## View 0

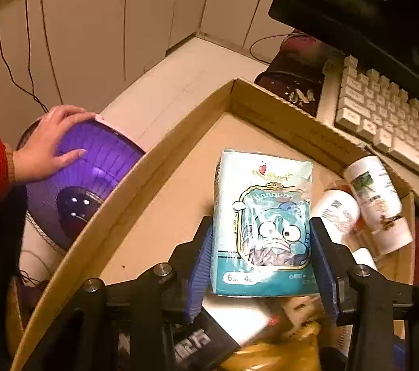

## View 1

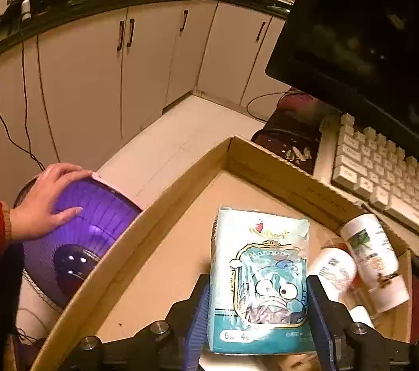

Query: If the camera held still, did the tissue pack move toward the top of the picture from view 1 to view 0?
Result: yes
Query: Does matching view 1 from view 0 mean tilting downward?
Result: no
